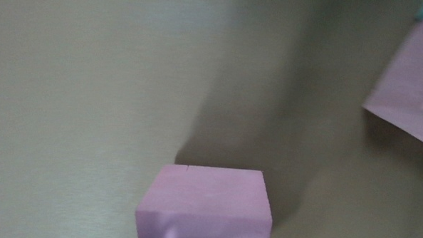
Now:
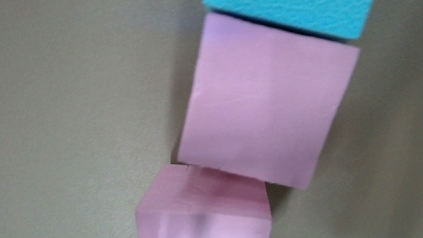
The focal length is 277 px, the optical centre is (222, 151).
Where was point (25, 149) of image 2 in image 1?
[194, 83]
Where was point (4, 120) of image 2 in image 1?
[190, 48]
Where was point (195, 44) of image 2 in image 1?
[399, 33]
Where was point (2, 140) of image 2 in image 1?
[176, 67]
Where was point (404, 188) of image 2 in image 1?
out of view
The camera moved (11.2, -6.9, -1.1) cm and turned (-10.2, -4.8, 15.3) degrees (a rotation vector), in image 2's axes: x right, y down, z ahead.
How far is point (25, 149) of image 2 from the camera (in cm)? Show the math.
Same point in image 1: (194, 83)
Lens distortion: small
With the camera's turn undone = (194, 83) rotated by (10.2, 4.8, -15.3) degrees = (192, 37)
Disparity in x = 192 - 25 = 167 px
Pixels from centre = 192 - 222 = -30 px
Depth = (focal length * move right - pixels from centre * move ahead) / disparity = (277 * 11.2 - (-30) * (-1.1)) / 167 = (3102.4 - 33) / 167 = 3069.4 / 167 = 18.4 cm
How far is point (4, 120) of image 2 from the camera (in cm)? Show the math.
Same point in image 1: (190, 48)
Lens distortion: small
With the camera's turn undone = (190, 48) rotated by (10.2, 4.8, -15.3) degrees = (177, 0)
Disparity in x = 177 - 4 = 173 px
Pixels from centre = 177 - 222 = -45 px
Depth = (focal length * move right - pixels from centre * move ahead) / disparity = (277 * 11.2 - (-45) * (-1.1)) / 173 = (3102.4 - 49.5) / 173 = 3052.9 / 173 = 17.6 cm
